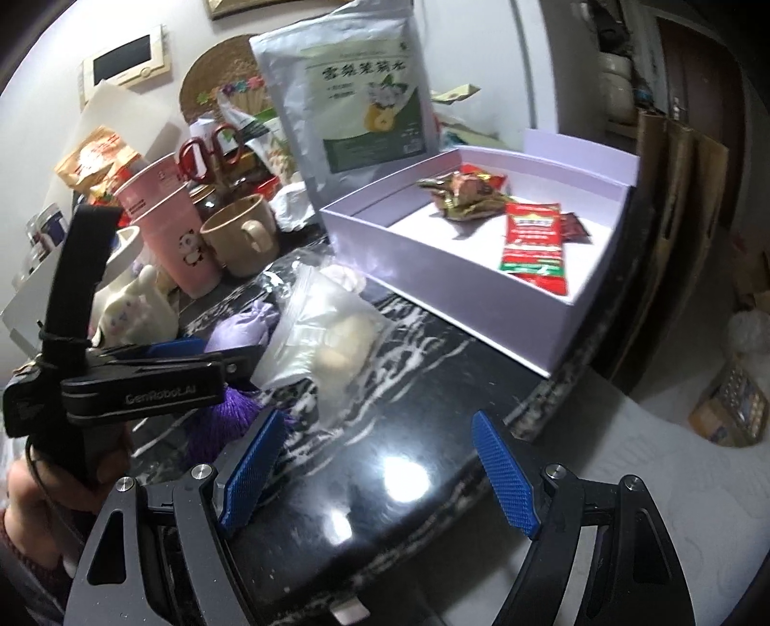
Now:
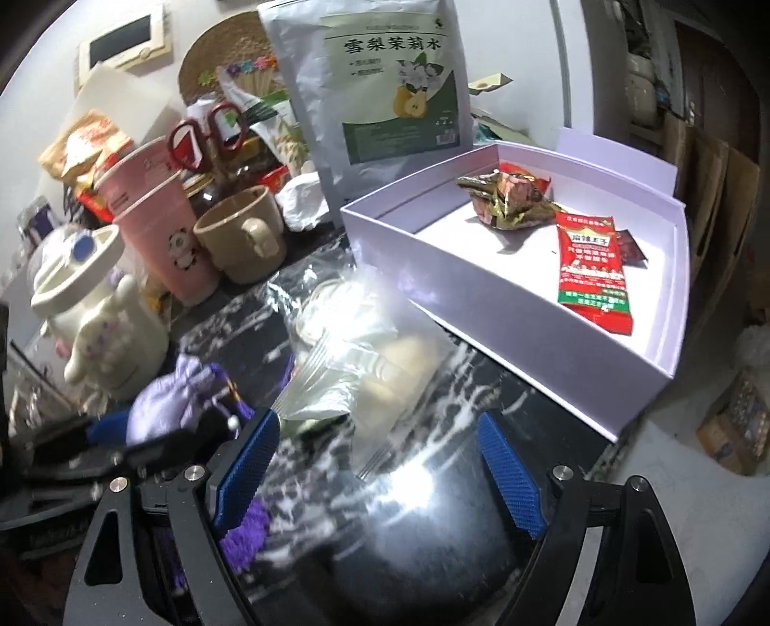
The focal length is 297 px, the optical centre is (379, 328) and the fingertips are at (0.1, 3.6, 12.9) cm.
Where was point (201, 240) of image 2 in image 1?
[206, 239]
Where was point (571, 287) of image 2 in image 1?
[510, 260]
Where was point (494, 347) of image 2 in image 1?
[440, 308]
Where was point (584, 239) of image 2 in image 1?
[528, 222]
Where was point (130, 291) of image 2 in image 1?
[149, 278]
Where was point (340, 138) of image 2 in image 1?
[321, 152]
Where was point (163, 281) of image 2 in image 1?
[173, 277]
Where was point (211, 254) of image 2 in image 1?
[215, 252]
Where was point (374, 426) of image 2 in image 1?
[331, 379]
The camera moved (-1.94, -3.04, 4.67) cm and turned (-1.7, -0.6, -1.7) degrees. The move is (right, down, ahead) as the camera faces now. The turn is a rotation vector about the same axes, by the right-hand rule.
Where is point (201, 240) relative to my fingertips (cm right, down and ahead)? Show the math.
Same point in image 1: (206, 239)
Lens distortion: too large to triangulate
Estimated depth: about 23.0 cm
Right of the camera: about -16.4 cm
Down from the camera: about -8.2 cm
From the fingertips = (right, down, depth) - fingertips = (-16.4, -8.2, 23.0) - (0.1, 3.6, 12.9) = (-16.5, -11.8, 10.1) cm
Between the fingers? no
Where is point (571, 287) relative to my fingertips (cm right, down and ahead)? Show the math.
Same point in image 1: (510, 260)
Lens distortion: too large to triangulate
Estimated depth: about 16.7 cm
Right of the camera: about 12.8 cm
Down from the camera: about -2.7 cm
From the fingertips = (right, down, depth) - fingertips = (12.8, -2.7, 16.7) - (0.1, 3.6, 12.9) = (12.7, -6.3, 3.8) cm
Between the fingers? no
